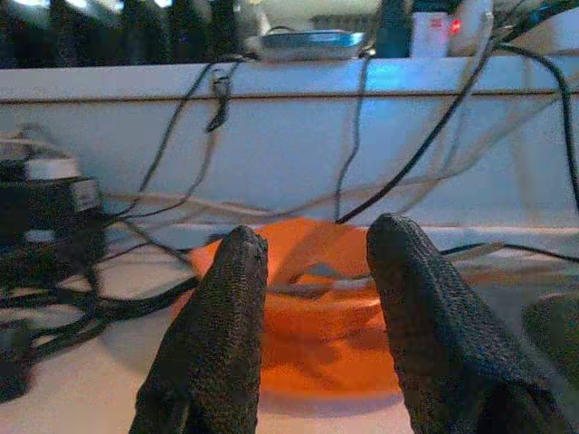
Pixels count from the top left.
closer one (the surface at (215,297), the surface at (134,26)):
The surface at (215,297)
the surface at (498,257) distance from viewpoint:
449 mm
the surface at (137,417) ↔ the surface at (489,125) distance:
461 mm
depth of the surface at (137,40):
490 mm
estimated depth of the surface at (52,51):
475 mm
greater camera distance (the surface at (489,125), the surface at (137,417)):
The surface at (489,125)
